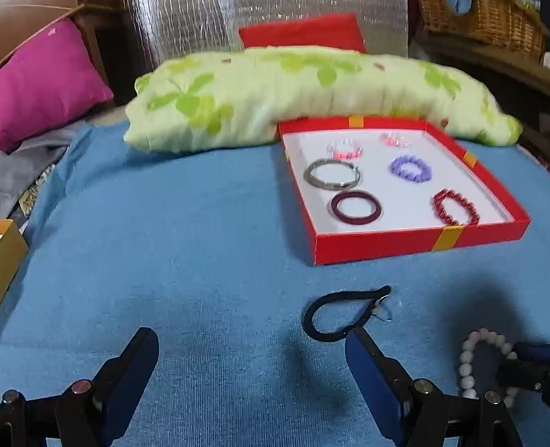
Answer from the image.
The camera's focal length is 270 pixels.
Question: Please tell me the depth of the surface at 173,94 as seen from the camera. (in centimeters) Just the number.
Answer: 36.8

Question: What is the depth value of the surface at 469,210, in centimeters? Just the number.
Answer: 24.9

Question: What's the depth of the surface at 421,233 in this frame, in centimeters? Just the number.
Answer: 20.0

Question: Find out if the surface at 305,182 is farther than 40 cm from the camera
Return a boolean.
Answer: False

